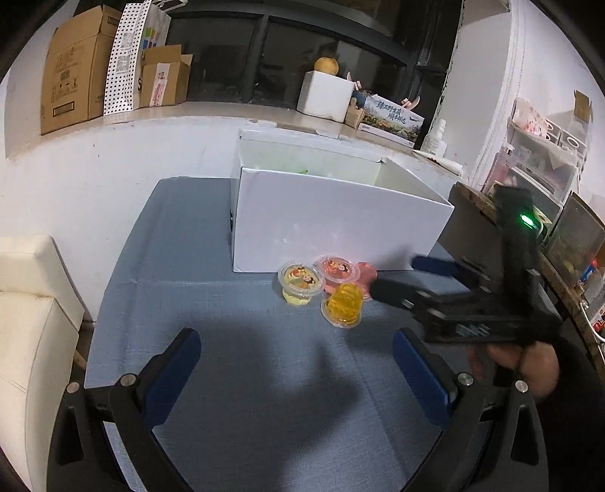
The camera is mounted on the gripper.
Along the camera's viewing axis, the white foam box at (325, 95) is 66.9 centimetres out.
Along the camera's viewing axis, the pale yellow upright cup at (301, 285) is 21.8 centimetres out.
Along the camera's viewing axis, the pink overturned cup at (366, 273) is 25.8 centimetres out.
